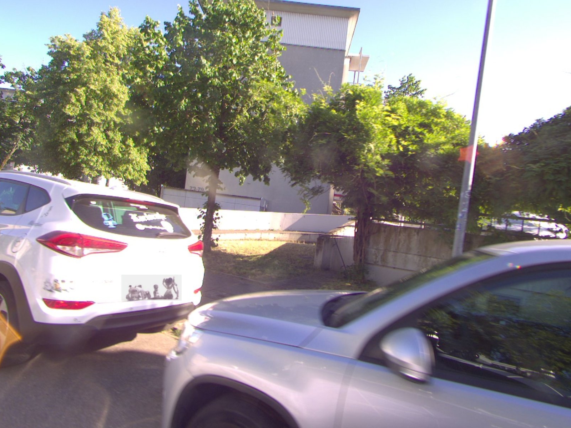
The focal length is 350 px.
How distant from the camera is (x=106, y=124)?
1769cm

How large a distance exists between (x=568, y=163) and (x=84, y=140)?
57.5ft

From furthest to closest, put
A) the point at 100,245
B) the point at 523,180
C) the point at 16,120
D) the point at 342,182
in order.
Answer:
the point at 16,120
the point at 342,182
the point at 523,180
the point at 100,245

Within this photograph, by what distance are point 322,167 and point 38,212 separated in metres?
6.47

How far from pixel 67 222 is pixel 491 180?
7.32m

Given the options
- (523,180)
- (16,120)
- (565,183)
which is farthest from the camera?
(16,120)

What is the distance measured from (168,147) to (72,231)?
7.56 meters

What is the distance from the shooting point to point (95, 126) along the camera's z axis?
686 inches

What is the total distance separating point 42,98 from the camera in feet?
56.1

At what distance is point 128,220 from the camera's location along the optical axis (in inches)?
126

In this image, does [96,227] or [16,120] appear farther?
[16,120]

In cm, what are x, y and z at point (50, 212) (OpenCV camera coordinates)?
(-201, -1, 302)

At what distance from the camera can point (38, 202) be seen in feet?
10.3

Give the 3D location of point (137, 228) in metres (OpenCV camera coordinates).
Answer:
(-1.35, 0.13, 3.22)

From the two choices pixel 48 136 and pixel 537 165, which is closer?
pixel 537 165

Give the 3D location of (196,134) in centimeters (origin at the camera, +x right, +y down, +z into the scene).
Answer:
(-224, -194, 897)

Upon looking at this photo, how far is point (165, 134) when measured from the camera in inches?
405

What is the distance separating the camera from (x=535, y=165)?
6.61 m

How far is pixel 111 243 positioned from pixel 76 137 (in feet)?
61.6

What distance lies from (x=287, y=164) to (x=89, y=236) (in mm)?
7185

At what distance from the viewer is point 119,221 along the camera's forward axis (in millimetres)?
3028

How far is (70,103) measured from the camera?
15567 mm

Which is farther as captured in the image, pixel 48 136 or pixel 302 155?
pixel 48 136
